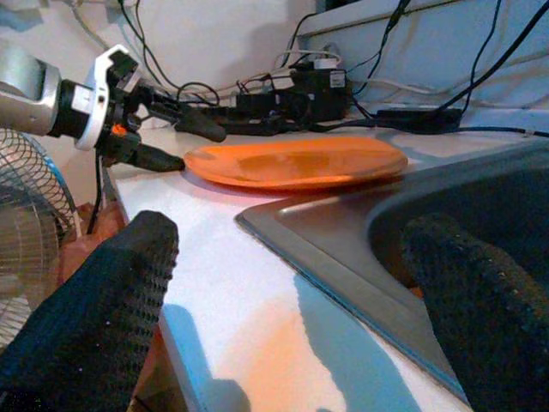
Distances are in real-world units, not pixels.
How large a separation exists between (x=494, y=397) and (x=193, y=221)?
226mm

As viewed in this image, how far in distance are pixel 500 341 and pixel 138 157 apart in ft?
1.205

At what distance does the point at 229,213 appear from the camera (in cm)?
27.5

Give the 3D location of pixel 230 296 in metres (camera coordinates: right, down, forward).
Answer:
(-0.021, 0.046, 0.168)

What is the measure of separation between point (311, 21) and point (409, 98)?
33.8 cm

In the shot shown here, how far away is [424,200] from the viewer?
278 mm

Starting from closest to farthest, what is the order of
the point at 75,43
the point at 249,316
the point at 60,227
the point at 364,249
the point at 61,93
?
1. the point at 249,316
2. the point at 364,249
3. the point at 61,93
4. the point at 60,227
5. the point at 75,43

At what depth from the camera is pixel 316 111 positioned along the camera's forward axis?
707 millimetres

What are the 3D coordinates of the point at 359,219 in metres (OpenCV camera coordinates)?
(0.058, 0.013, 0.233)

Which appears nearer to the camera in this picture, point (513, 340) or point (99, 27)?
point (513, 340)

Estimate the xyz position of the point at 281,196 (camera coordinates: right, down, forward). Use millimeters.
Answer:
(6, -3, 288)

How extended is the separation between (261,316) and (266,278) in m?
0.030

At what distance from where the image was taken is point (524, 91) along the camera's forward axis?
476 millimetres

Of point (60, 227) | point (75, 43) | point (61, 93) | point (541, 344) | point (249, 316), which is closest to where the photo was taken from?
point (541, 344)

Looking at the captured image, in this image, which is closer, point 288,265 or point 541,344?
point 541,344

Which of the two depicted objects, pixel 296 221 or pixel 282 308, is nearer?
pixel 282 308

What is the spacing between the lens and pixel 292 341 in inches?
5.28

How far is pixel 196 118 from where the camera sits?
0.423 metres

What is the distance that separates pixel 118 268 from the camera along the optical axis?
0.224ft

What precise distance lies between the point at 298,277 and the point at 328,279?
0.069ft

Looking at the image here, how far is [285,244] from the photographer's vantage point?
7.89 inches

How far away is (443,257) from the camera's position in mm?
81

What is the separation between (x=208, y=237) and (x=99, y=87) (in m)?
0.211
